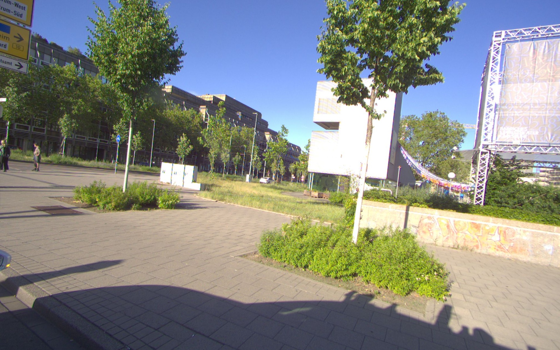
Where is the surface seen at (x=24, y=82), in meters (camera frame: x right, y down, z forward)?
(-42.33, -15.84, 47.36)

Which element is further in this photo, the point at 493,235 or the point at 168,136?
the point at 168,136

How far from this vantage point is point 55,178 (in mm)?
14932

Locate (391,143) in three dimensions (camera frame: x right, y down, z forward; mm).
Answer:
(12259, -4237, 31918)

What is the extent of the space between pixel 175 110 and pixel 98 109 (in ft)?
60.3

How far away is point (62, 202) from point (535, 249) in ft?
40.0

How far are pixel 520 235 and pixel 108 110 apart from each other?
78.2 meters

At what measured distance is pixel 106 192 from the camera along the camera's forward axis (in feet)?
25.6

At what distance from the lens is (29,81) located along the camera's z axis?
156 ft

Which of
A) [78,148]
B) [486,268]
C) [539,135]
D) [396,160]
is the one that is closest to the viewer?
[486,268]

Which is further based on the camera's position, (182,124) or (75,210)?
(182,124)

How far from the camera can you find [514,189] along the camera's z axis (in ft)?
42.3

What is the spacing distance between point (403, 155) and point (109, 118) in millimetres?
58309

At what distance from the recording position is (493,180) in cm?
1418

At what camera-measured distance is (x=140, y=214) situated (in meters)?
7.34

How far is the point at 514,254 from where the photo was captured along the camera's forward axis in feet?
23.2

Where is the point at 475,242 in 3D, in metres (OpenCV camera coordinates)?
(5.06, 1.49, 7.48)

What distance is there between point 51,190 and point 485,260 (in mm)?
13307

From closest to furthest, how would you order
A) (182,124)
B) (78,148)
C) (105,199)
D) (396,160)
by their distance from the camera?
(105,199) → (396,160) → (78,148) → (182,124)

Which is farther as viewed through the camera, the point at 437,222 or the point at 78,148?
the point at 78,148

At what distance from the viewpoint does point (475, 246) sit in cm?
749

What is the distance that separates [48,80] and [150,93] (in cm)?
5383

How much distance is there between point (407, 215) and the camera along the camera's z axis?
831cm
